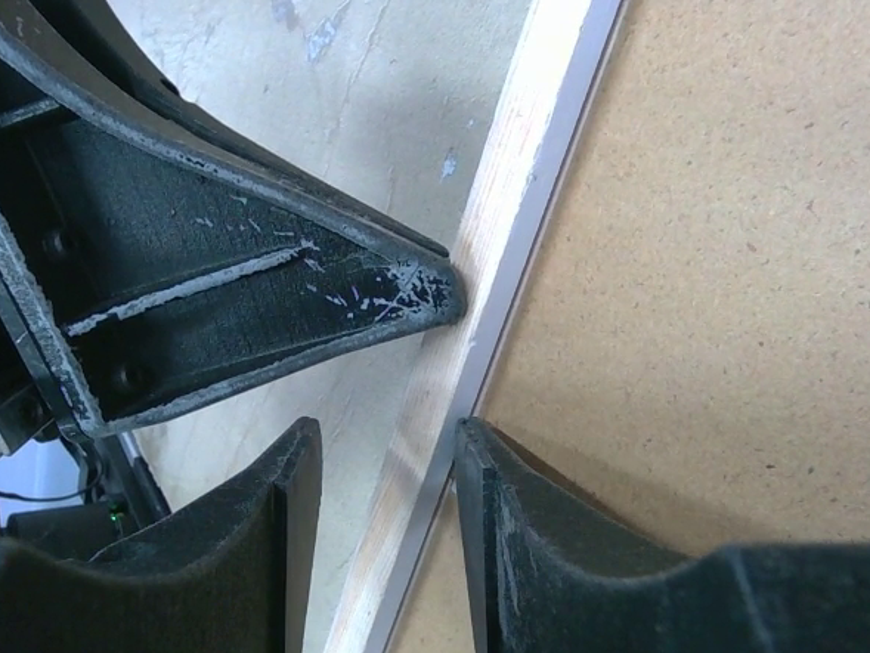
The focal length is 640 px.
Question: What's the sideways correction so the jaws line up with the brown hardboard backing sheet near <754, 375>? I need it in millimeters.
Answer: Best guess: 59 millimetres to the right.

